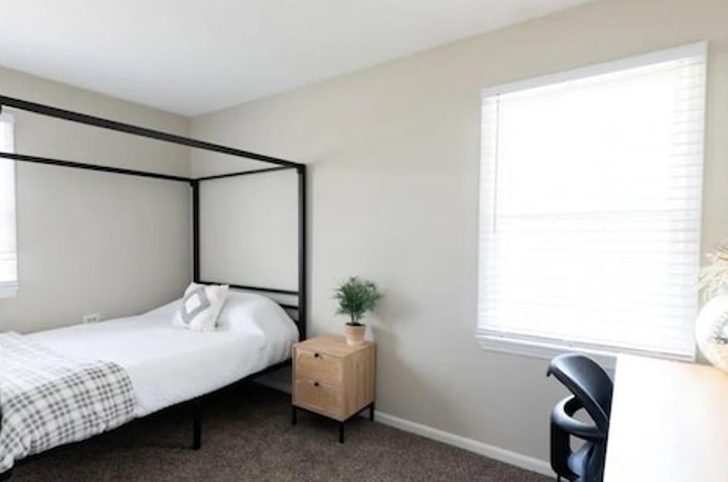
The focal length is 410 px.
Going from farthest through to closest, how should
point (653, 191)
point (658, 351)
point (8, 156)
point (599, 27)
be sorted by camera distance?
point (8, 156), point (599, 27), point (658, 351), point (653, 191)

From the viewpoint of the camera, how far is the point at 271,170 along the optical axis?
10.1 ft

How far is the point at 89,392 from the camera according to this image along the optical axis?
1.69m

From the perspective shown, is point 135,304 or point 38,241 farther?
point 135,304

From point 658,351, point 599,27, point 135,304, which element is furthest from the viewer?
point 135,304

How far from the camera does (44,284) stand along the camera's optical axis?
2.61 metres

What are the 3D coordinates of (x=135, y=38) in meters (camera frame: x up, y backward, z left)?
(1.05, -2.04, 1.20)

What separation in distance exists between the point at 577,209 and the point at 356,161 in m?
1.32

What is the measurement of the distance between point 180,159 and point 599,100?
326cm

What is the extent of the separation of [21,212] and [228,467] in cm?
214

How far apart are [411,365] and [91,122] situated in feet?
6.93

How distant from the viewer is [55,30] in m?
1.91

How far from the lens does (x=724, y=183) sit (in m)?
0.92

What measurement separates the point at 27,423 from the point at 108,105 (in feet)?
8.03

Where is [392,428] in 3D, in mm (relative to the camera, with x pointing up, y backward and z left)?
(-1181, -2578, -163)

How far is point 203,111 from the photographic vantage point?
3456 mm

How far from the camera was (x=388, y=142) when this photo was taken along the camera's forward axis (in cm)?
260

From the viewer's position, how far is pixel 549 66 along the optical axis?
2.08 m

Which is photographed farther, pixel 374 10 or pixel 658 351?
pixel 374 10

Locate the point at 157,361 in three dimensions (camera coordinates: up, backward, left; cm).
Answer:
(-63, -202, 109)

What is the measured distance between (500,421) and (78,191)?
10.4 feet

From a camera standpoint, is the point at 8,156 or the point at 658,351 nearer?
the point at 658,351

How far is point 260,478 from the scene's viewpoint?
196 centimetres
